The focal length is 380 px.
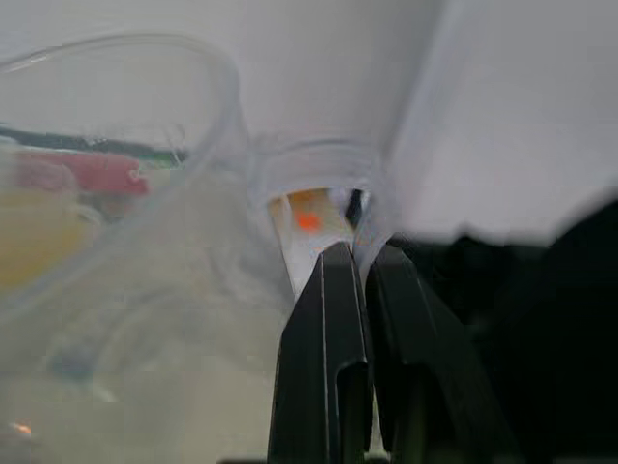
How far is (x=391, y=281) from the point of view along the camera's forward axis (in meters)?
0.07

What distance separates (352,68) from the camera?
799 millimetres

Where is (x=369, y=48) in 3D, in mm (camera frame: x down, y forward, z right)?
(-376, 790, 134)

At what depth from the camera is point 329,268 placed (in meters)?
0.07

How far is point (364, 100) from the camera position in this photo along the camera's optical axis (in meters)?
0.82

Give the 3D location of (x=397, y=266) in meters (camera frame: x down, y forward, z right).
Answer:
(0.007, 0.075, 0.018)

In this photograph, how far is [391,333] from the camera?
6.4 centimetres

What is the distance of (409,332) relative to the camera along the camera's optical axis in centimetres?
6.3

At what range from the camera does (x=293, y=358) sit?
0.06 m

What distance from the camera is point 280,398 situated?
0.06m

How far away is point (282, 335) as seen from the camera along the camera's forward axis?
0.218 ft

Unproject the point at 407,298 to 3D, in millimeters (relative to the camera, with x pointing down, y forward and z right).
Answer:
(12, 69, 19)
